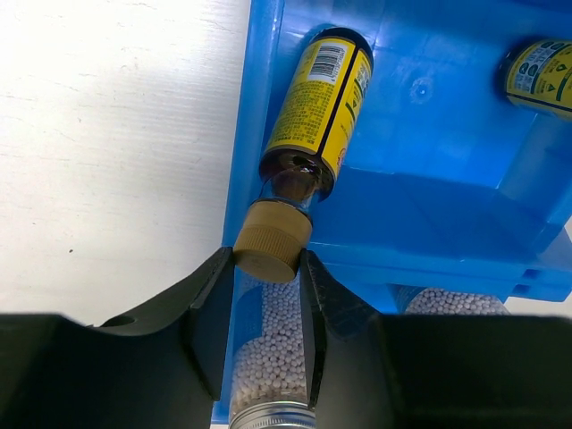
How far apart are pixel 342,252 and pixel 459,228 in real space, point to point in cm? A rough figure will do. Reply in plain English.
About 9 cm, straight-line.
Distance, the slim yellow bottle at 317,99 to pixel 302,267 in cm? A rough figure will do. Reply in plain English.
About 9 cm.
depth from camera for pixel 473,30
I need it in cm. A rough figure will do. Reply in plain English.
Maybe 23 cm.
